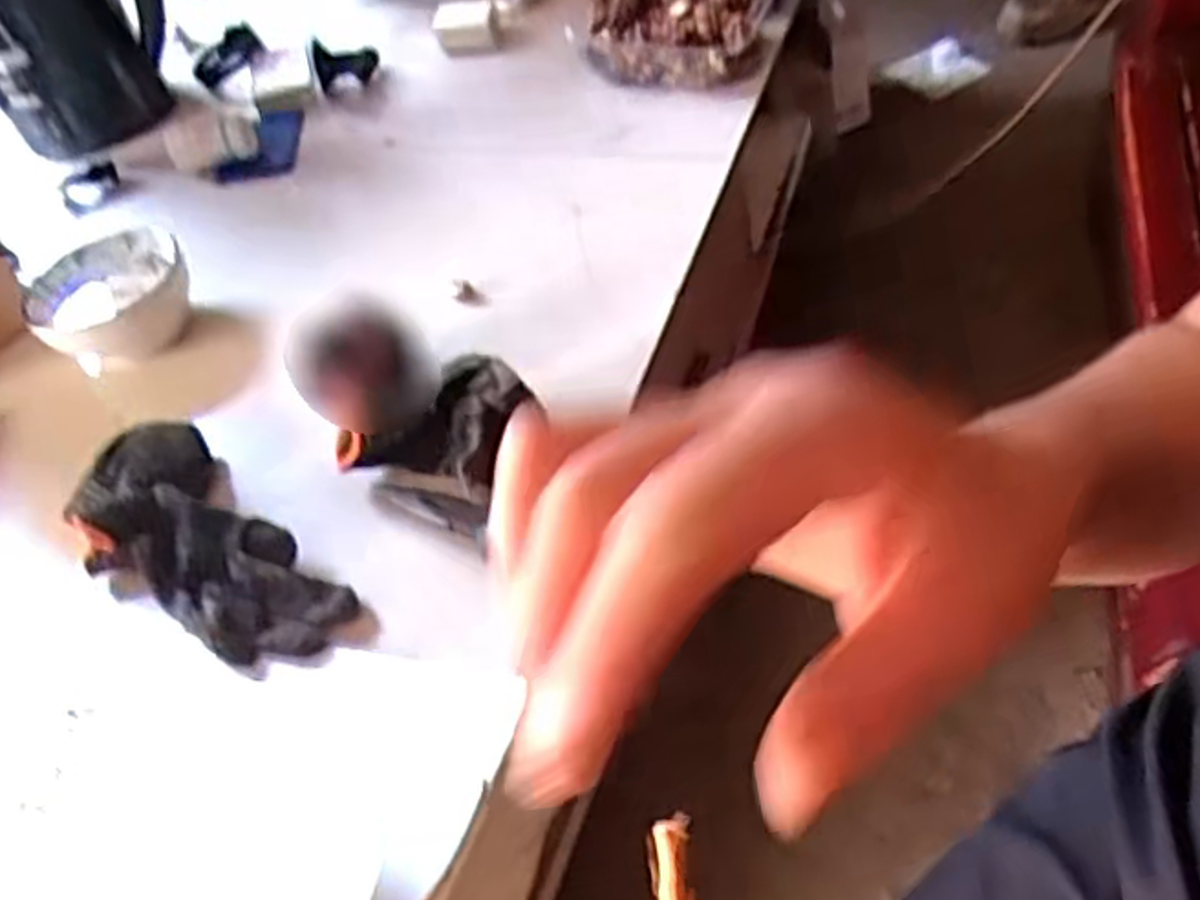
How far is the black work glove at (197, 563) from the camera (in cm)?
62.8
